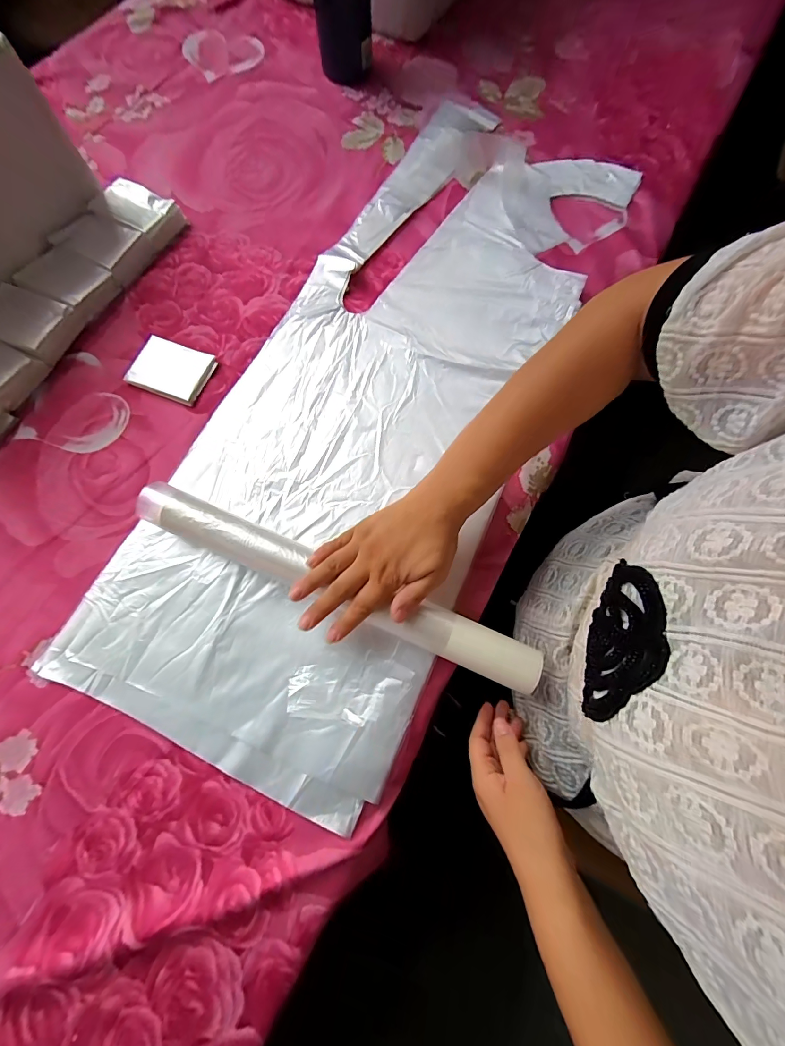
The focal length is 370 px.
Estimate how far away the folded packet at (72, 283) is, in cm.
43.5
